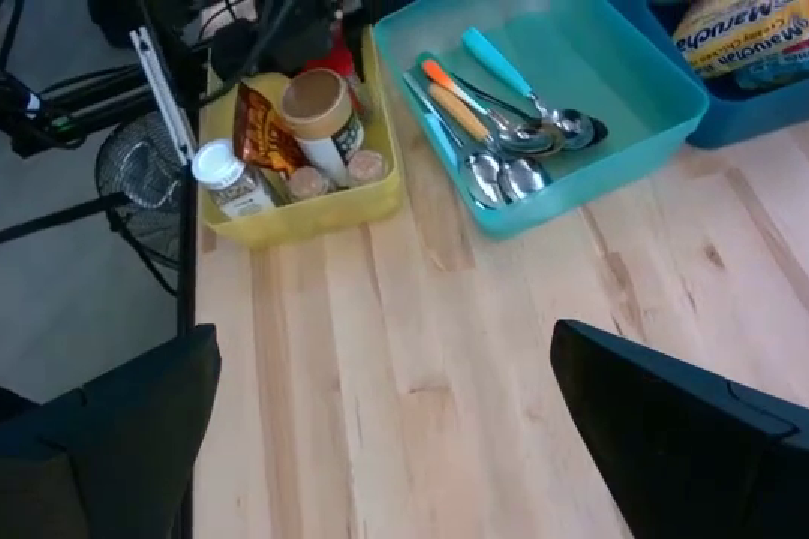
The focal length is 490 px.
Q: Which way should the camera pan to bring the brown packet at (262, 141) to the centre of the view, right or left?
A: Left.
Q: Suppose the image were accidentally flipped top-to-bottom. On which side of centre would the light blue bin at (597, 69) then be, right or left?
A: Right.
